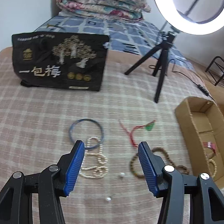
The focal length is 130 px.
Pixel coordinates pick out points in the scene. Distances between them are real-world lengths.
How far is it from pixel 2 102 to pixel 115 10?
3.294ft

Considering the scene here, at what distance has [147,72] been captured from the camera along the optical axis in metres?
0.443

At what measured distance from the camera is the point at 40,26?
24.38 inches

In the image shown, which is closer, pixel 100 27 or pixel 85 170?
pixel 85 170

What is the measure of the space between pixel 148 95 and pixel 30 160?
348mm

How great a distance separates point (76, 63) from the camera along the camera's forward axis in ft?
0.873

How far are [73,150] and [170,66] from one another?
1.898ft

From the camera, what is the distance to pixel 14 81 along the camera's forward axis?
0.945ft

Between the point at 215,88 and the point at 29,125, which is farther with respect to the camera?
the point at 215,88

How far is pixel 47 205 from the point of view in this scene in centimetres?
4.4

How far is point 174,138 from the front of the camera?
29.6 centimetres

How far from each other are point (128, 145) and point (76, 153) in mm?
183

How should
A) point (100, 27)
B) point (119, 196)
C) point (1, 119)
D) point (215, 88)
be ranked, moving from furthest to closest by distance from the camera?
point (215, 88), point (100, 27), point (1, 119), point (119, 196)

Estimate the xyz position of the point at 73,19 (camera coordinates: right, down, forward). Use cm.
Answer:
(-28.5, -68.5, 73.5)

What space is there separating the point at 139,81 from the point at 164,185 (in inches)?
14.39

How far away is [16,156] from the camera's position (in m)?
0.188

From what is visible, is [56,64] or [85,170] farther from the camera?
[56,64]

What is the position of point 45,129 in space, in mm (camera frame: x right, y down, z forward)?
(-140, 36, 240)

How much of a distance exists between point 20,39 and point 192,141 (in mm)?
470

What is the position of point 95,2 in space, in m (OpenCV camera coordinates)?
(-0.123, -0.842, 0.710)

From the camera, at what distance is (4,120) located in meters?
0.219

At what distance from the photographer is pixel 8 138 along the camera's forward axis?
0.202 meters

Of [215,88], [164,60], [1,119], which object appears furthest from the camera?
[215,88]
